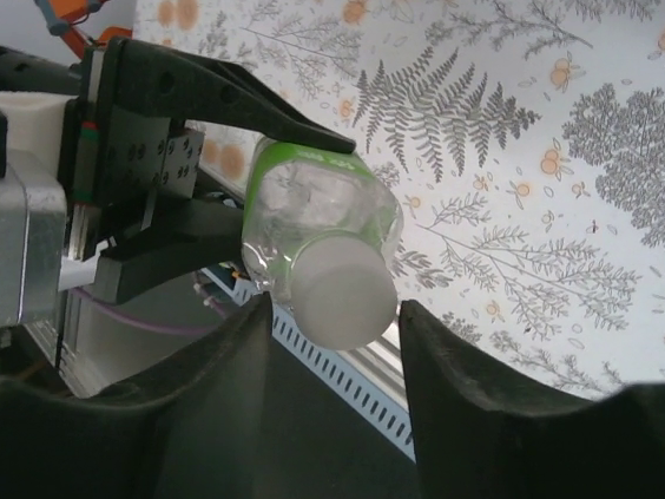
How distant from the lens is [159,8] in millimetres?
557

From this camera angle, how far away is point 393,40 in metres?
0.379

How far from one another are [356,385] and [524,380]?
40.0 centimetres

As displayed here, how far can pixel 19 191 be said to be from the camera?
0.117 meters

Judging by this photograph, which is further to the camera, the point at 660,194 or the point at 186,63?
the point at 660,194

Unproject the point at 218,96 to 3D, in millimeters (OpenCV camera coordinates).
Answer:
(-45, -61, 185)

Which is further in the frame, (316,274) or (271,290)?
(271,290)

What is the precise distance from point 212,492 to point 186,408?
0.024 m

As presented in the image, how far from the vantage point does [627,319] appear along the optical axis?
30.8 centimetres

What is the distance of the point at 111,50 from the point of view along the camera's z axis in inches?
5.95

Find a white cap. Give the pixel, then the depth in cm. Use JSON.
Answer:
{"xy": [338, 299], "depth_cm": 13.8}

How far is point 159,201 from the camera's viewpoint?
22.4 centimetres

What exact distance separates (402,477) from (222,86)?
40.5 centimetres

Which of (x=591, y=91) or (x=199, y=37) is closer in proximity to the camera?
(x=591, y=91)

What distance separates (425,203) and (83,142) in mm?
278

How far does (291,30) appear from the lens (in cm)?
44.1

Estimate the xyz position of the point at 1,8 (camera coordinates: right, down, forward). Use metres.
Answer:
(-0.384, -0.279, 0.539)

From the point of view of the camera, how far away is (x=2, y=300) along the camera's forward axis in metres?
0.123
